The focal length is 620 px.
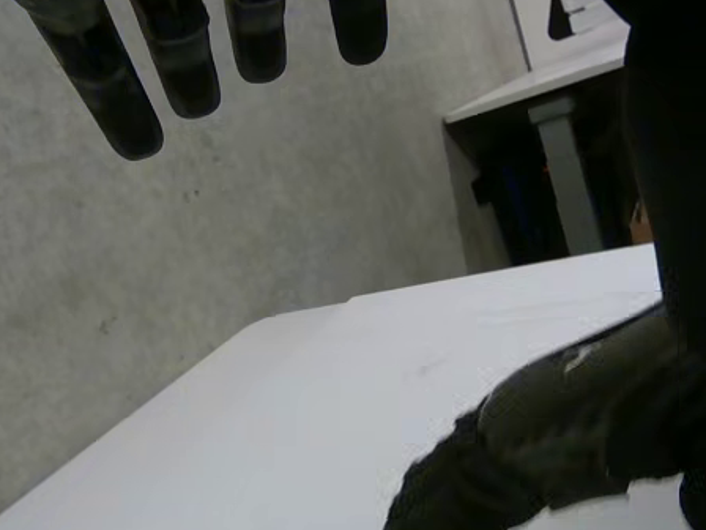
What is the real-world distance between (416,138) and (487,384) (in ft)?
3.803

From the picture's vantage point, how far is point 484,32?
86.11 inches

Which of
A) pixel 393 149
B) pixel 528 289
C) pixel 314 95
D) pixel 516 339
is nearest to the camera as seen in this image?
pixel 516 339

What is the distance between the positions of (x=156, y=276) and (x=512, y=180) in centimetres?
135.6

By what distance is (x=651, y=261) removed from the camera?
59.7 centimetres

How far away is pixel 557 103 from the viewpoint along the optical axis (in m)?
1.589

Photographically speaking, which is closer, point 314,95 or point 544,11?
point 314,95

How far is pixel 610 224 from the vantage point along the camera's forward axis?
1.728 m

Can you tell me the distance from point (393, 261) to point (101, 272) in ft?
2.365

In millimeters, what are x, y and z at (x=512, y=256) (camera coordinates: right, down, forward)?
(527, -28, 2023)

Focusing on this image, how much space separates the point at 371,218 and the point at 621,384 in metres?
1.136

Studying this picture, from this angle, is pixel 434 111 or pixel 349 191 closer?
pixel 349 191

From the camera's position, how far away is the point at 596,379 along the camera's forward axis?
0.185 m

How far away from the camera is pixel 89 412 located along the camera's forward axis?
0.698 m

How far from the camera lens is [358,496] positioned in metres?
0.400

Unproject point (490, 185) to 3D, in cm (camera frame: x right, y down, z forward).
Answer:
(42.9, -24.6, 191.8)

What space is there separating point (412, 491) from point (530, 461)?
0.051m

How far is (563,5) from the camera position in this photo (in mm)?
2248

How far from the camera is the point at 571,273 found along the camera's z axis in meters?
0.639

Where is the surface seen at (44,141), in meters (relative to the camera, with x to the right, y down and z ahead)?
(-0.348, -0.140, 0.719)

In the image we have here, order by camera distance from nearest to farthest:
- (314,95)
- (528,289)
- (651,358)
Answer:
1. (651,358)
2. (528,289)
3. (314,95)

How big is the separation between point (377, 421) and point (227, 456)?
13.9cm
